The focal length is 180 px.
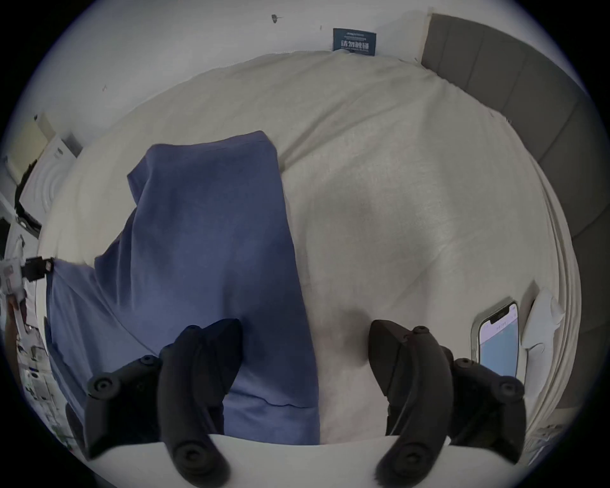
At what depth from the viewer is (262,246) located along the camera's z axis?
0.122m

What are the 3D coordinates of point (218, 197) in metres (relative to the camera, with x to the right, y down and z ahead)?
(-0.071, -0.038, 0.134)

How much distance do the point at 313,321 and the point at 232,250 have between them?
0.073 m

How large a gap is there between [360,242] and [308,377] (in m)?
0.097

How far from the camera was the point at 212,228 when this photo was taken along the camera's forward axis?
127 mm

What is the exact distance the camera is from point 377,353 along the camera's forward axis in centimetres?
9.0

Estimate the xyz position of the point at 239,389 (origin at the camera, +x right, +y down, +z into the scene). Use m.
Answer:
(-0.046, 0.102, 0.094)

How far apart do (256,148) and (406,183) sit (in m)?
0.135

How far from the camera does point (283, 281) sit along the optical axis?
0.377 ft

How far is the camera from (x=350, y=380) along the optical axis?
0.298 ft

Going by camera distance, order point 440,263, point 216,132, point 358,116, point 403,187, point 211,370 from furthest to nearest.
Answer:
point 216,132 > point 358,116 > point 403,187 > point 440,263 > point 211,370

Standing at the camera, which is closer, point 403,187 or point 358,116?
point 403,187

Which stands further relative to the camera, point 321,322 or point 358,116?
point 358,116

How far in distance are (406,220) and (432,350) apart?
0.096 metres

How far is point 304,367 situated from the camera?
95mm

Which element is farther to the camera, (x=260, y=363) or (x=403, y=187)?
(x=403, y=187)

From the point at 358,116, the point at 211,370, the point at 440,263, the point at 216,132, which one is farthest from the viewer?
the point at 216,132

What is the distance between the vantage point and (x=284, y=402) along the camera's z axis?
0.090m

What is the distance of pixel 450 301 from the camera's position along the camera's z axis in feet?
0.333

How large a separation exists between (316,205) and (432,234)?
0.308 ft

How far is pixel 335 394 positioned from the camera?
8.8cm

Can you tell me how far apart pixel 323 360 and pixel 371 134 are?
0.197 m

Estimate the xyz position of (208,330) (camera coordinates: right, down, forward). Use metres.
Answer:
(-0.054, 0.049, 0.085)
